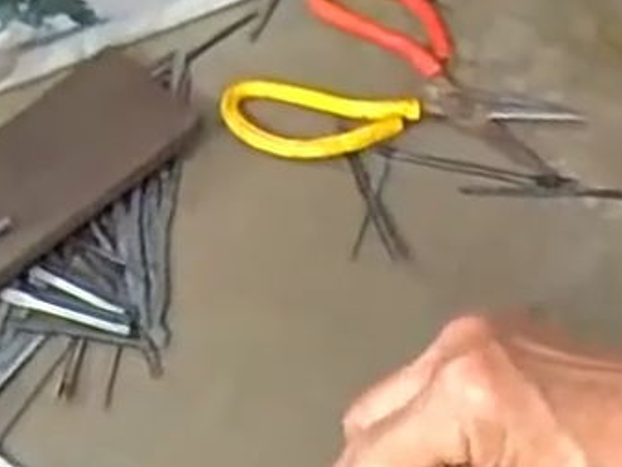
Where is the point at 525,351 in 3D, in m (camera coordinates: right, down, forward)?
(0.067, 0.037, 0.374)

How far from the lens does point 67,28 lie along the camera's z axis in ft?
2.23

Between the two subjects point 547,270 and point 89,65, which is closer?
point 547,270

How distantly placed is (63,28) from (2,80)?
0.05 m

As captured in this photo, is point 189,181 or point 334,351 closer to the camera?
point 334,351

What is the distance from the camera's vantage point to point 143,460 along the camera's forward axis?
21.43 inches

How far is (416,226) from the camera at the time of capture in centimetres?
61.1

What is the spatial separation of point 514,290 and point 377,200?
87 millimetres

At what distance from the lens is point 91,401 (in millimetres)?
562

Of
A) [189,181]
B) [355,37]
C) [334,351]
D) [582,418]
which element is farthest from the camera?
[355,37]

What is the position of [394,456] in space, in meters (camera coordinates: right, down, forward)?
(0.026, 0.068, 0.371)

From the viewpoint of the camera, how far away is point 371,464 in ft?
1.24

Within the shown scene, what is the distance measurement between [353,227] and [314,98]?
0.310ft

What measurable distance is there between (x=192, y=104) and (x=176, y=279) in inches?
4.58

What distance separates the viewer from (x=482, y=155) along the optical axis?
0.64 meters

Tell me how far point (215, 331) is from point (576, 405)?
250 mm

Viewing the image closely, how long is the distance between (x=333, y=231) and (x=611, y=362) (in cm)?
24.8

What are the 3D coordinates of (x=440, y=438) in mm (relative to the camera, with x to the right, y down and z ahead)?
(39, 62, 365)

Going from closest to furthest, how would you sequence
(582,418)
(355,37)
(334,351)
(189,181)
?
1. (582,418)
2. (334,351)
3. (189,181)
4. (355,37)

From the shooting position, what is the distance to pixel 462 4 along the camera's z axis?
0.71 metres

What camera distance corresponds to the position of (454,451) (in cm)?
36.8

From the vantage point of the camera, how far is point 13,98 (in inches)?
27.62
